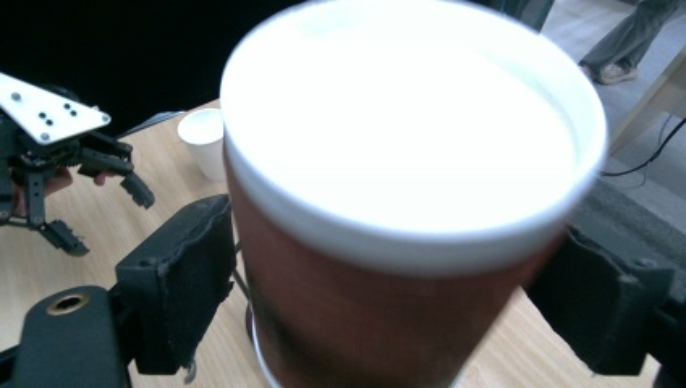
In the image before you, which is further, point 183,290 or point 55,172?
point 55,172

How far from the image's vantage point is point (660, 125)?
1633mm

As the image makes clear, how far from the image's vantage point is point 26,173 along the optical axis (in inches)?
12.05

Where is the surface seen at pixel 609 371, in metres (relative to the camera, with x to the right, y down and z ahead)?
(0.053, 0.036, 0.070)

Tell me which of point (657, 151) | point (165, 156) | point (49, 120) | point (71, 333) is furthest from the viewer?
point (657, 151)

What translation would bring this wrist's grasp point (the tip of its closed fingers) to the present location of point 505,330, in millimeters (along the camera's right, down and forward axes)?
(180, 152, 291)

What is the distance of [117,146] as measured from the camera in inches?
14.42

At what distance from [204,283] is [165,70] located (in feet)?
3.340

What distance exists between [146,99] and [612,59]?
1.909m

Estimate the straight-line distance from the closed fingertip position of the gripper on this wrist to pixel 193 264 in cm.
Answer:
5.8

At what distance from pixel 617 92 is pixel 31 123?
6.943 ft

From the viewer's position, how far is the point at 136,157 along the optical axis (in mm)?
572

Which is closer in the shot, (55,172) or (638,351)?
(638,351)

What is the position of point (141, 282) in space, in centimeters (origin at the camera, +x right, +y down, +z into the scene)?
(-3.5, 1.6, 6.2)

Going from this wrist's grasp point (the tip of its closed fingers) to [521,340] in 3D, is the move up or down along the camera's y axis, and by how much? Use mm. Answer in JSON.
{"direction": "down", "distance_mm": 160}

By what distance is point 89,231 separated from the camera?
481 mm

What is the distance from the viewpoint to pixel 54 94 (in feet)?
0.975

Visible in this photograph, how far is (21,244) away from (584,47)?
231.9 cm

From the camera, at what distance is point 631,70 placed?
1.677 metres

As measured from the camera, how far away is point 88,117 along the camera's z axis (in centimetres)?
31.2

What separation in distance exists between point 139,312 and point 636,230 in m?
1.643

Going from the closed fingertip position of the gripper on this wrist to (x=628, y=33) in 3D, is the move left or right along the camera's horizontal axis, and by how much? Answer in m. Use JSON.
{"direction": "right", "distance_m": 1.217}

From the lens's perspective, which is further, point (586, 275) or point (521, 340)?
point (521, 340)

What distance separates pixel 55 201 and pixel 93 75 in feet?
1.569

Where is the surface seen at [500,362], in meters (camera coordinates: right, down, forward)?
(0.173, 0.185, 0.382)

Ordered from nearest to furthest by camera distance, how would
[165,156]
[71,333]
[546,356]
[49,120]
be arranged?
[71,333]
[49,120]
[546,356]
[165,156]

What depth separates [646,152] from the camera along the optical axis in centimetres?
152.4
